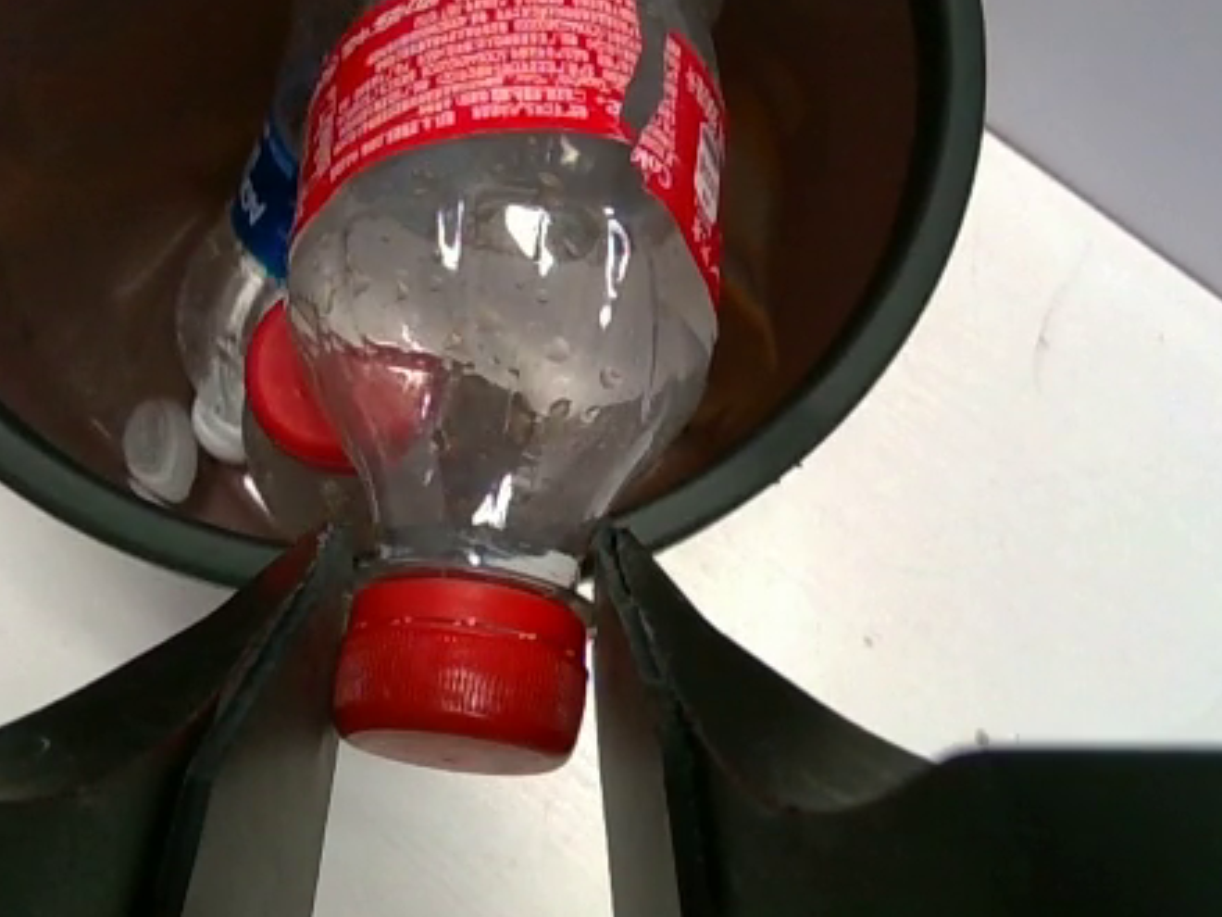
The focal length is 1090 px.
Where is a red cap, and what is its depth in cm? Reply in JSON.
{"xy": [459, 676], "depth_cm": 11.8}
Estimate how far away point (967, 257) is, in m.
0.45
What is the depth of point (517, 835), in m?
0.38
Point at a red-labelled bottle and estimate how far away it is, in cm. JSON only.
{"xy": [504, 257], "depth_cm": 13.5}
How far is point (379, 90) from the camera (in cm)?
14.6
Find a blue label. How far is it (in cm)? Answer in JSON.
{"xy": [262, 209], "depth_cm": 20.2}
